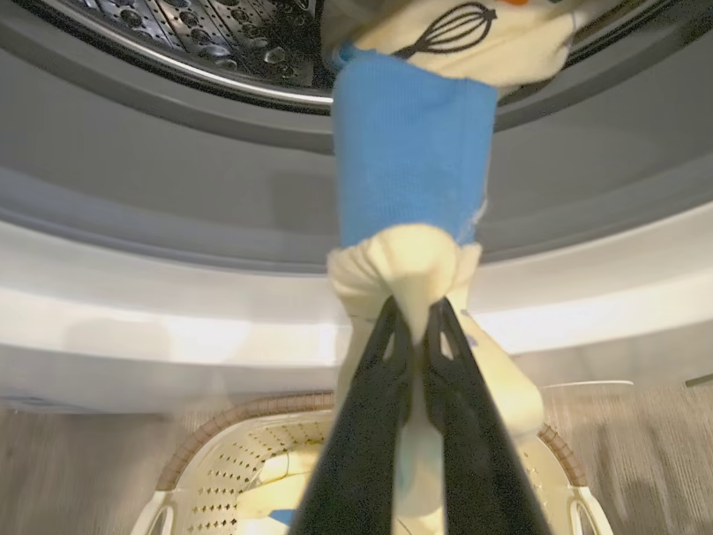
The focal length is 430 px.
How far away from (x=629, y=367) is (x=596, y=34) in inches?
8.78

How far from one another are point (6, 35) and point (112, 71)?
0.111 ft

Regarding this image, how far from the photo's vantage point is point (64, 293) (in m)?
0.196

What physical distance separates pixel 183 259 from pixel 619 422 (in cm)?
48.3

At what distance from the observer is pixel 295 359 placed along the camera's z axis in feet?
0.817

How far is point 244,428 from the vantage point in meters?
0.338

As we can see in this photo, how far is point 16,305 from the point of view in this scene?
0.653 feet

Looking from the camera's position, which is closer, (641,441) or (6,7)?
(6,7)

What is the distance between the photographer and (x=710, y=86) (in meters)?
0.105

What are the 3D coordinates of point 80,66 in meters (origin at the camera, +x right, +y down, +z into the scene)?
(-0.105, -0.077, 0.173)

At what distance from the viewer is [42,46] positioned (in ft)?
0.550

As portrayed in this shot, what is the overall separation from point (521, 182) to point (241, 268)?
0.367 feet

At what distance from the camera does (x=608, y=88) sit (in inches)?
5.27

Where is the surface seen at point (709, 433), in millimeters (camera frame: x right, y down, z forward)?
(402, 193, 445)

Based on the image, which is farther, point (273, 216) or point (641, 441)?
point (641, 441)

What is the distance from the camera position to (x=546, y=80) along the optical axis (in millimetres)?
156

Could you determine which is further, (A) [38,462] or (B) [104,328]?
(A) [38,462]

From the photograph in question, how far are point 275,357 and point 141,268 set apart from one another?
9.3 centimetres

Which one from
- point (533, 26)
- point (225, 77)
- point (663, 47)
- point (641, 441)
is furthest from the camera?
point (641, 441)

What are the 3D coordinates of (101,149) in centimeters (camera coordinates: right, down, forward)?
(-9.2, -4.3, 16.6)

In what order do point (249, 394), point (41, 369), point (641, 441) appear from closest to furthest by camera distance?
point (41, 369)
point (249, 394)
point (641, 441)

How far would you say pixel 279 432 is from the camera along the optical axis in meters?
0.366

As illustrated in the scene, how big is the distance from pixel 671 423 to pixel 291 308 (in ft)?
1.570
